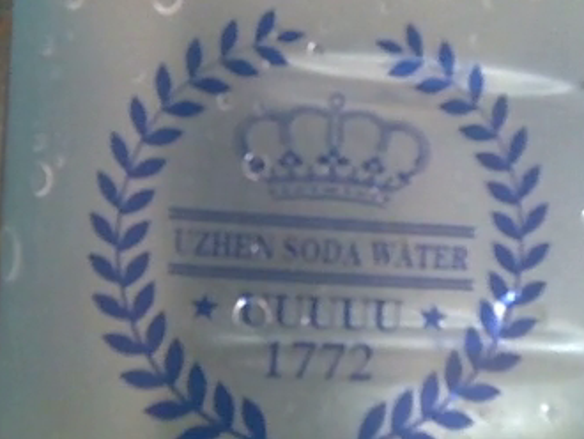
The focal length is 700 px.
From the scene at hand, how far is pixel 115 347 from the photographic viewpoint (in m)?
0.050

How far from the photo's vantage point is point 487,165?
2.07 inches

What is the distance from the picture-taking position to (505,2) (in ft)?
0.172

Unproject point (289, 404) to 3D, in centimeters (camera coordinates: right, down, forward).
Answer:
(0.0, 1.3, 5.0)

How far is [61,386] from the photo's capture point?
51 millimetres

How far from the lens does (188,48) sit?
0.163 ft

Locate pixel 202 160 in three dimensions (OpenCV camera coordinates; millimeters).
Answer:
(-6, -4, 50)

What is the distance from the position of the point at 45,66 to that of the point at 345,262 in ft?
0.088

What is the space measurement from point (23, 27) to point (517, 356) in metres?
0.045

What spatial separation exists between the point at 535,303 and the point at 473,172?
0.036 feet

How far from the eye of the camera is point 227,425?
0.164 feet

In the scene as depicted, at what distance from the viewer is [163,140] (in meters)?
0.050

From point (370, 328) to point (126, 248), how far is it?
0.73 inches

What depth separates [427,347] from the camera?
0.170 feet

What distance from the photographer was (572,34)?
0.053 metres

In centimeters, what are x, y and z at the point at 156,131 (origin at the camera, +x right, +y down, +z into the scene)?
(-1.0, -0.6, 5.0)

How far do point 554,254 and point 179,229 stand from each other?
29mm
